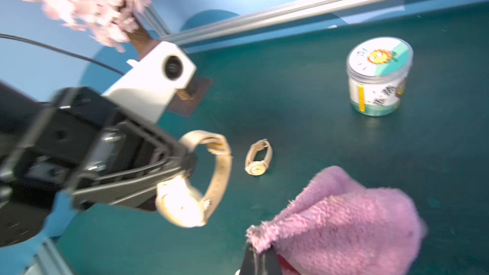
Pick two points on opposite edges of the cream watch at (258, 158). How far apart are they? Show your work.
Real span ≈ 7.5 cm
Edge pixels: (253, 175), (264, 138)
Span in the image = √((264 - 253)² + (175 - 138)²) = 39 px
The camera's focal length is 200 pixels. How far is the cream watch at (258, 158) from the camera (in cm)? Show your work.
Depth = focal length × real span / span in the image = 200 × 7.5 / 39 = 38.5 cm
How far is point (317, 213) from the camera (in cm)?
10.0
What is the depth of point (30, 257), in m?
0.547
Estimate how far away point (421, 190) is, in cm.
26.5
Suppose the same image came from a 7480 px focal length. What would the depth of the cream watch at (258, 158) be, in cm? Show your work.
Depth = focal length × real span / span in the image = 7480 × 7.5 / 39 = 1438.5 cm
